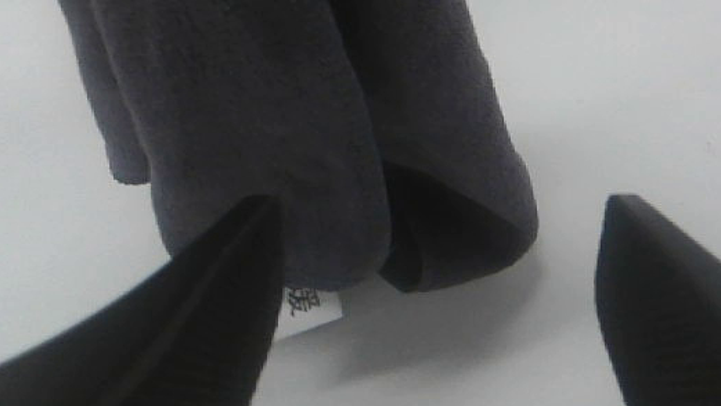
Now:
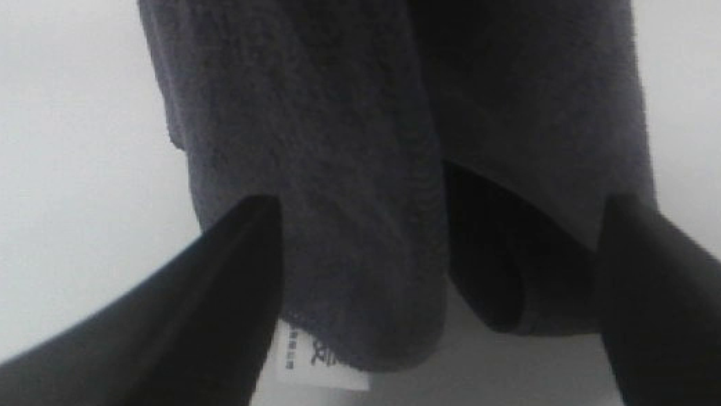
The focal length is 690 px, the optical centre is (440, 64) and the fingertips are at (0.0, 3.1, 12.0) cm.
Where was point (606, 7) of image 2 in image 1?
[439, 1]
